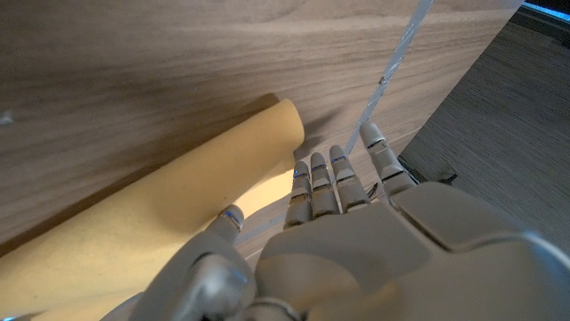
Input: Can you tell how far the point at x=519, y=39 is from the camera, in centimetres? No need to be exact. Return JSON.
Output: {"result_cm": 91}
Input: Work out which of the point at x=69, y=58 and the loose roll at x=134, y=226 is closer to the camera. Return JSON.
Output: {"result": "point at x=69, y=58"}
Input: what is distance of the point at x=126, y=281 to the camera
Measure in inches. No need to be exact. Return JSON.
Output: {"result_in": 4}
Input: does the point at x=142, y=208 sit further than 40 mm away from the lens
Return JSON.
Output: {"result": true}
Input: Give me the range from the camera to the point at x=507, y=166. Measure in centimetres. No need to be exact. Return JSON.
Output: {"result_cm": 110}
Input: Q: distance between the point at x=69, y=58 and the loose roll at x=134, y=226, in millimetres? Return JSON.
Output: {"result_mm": 71}
